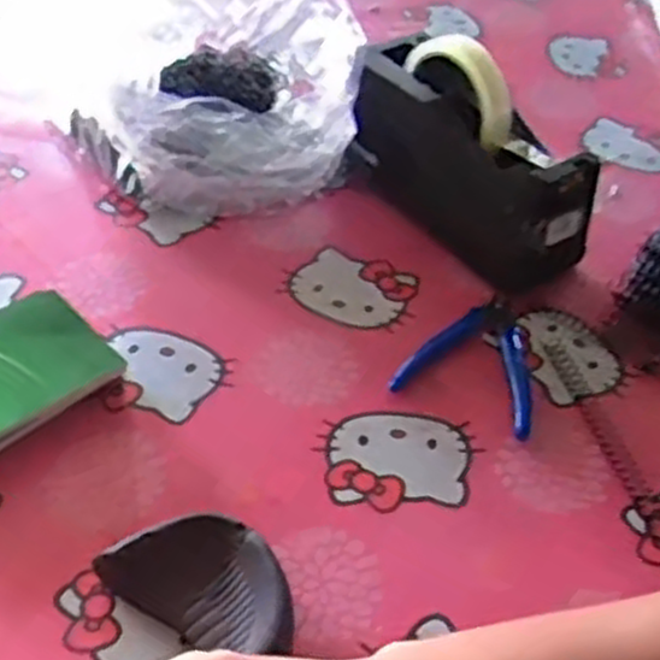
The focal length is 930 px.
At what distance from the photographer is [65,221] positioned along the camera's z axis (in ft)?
2.181

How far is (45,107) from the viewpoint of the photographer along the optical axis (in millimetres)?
753

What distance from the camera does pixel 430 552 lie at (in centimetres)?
50.4

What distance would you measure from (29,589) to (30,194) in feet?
1.097

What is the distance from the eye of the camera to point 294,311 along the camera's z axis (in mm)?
624

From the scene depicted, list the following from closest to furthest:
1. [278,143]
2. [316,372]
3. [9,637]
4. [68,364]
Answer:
[9,637] < [68,364] < [316,372] < [278,143]

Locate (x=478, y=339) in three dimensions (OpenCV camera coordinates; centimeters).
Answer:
(9.8, 0.6, 62.5)

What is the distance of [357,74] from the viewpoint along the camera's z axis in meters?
0.669

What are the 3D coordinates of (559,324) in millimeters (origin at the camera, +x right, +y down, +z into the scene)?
(153, -3, 637)

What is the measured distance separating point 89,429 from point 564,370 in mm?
301

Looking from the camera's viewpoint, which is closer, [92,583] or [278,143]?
[92,583]

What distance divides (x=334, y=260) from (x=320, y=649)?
286 mm

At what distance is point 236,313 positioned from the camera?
0.615 metres

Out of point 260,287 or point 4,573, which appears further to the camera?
point 260,287

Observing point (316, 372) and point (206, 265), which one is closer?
point (316, 372)

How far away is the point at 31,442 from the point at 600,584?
1.054 feet

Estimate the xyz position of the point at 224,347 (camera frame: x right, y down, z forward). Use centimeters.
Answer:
(-6.7, 1.1, 59.2)

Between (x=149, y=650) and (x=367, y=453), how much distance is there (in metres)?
0.170

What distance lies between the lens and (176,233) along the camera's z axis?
667 millimetres

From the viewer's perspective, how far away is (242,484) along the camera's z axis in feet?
1.707

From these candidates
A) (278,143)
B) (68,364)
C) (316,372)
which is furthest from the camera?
(278,143)

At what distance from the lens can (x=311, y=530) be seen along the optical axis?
0.505 m

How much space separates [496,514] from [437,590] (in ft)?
0.207
